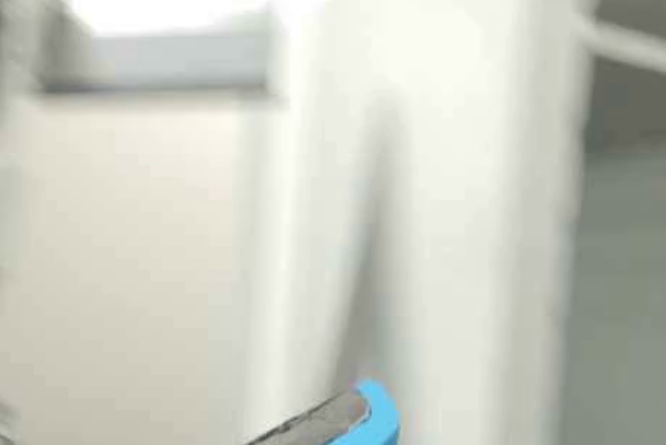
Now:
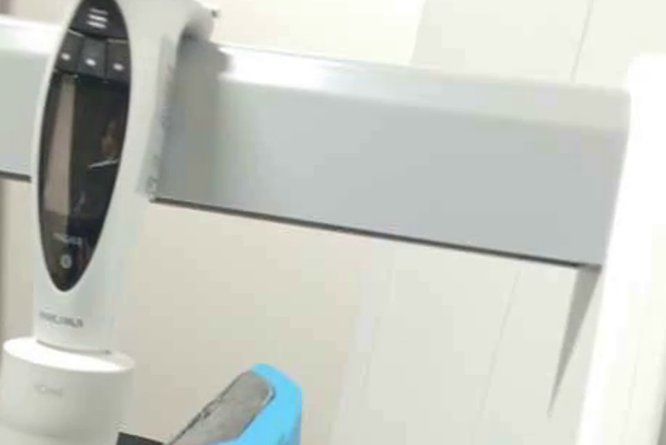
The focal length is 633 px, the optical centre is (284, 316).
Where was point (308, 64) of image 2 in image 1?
[127, 16]
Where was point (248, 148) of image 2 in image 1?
[99, 62]
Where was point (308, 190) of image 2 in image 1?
[134, 79]
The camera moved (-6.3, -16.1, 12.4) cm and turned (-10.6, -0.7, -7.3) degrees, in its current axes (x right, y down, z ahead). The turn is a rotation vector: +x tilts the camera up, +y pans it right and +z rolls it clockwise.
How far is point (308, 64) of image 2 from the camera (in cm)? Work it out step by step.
Match in image 1: (127, 16)
Lens distortion: small
Corrected for the turn = (127, 16) rotated by (10.6, 0.7, 7.3) degrees = (169, -162)
Shift in y = -162 - 64 = -226 px
Pixels from centre = -162 - 316 = -478 px
Depth = (focal length * move down - pixels from centre * move ahead) / shift = (633 * (-16.1) - (-478) * 12.4) / (-226) = (-10191.3 - (-5927.2)) / (-226) = -4264.1 / (-226) = 18.9 cm
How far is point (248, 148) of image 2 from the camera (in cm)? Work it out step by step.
Match in image 1: (99, 62)
Lens distortion: small
Corrected for the turn = (99, 62) rotated by (10.6, 0.7, 7.3) degrees = (134, -110)
Shift in y = -110 - 148 = -258 px
Pixels from centre = -110 - 316 = -426 px
Depth = (focal length * move down - pixels from centre * move ahead) / shift = (633 * (-16.1) - (-426) * 12.4) / (-258) = (-10191.3 - (-5282.4)) / (-258) = -4908.9 / (-258) = 19.0 cm
